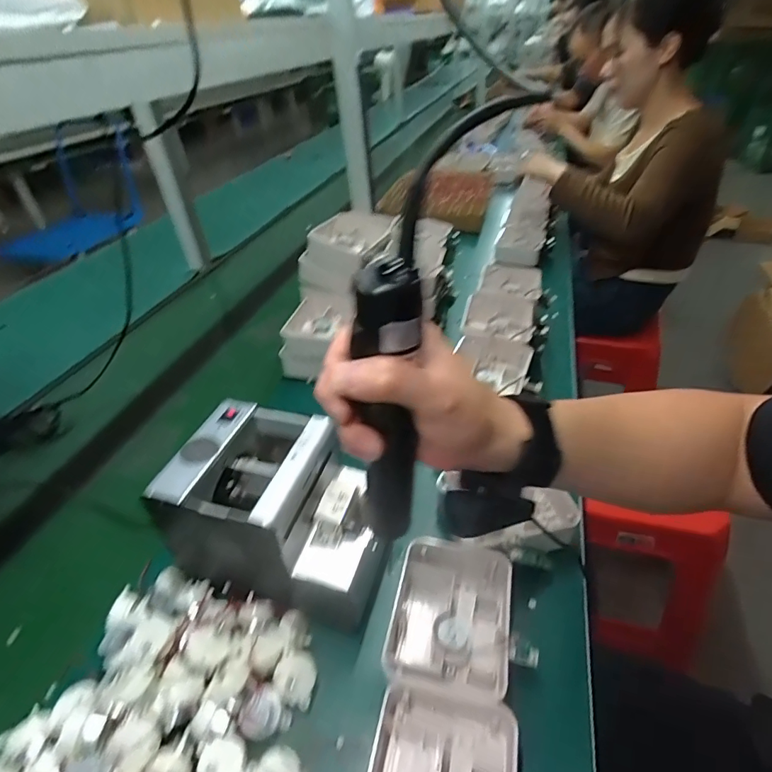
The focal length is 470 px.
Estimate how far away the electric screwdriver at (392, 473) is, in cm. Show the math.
Edges: (392, 258), (381, 539)
Actual size across the view ≈ 17.5 cm
Size in pixels = √((392 − 381)² + (539 − 258)²) = 281 px
Depth = focal length × actual size / size in pixels = 470 × 17.5 / 281 = 29.3 cm
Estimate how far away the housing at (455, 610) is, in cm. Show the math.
Edges: (448, 540), (448, 696)
Actual size across the view ≈ 13.9 cm
Size in pixels = 696 − 540 = 156 px
Depth = focal length × actual size / size in pixels = 470 × 13.9 / 156 = 41.9 cm
